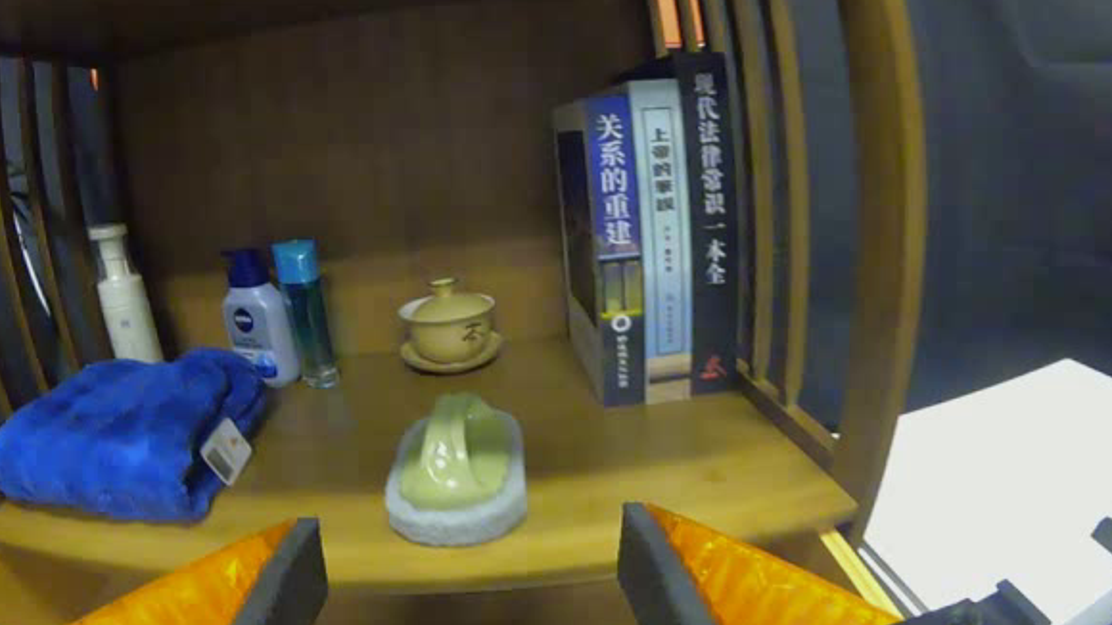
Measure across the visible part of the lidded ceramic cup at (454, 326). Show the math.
Physical size ≈ 8.5 cm
Endpoints: (401, 326), (497, 326)
Apparent size = 497 - 401 = 96 px
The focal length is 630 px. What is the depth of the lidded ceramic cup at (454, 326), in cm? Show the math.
Depth = focal length · physical size / apparent size = 630 · 8.5 / 96 = 55.8 cm
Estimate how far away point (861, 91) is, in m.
0.242
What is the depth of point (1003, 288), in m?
0.845
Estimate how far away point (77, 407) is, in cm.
38.4
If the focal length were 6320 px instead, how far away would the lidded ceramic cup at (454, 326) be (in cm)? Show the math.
Depth = focal length · physical size / apparent size = 6320 · 8.5 / 96 = 559.6 cm
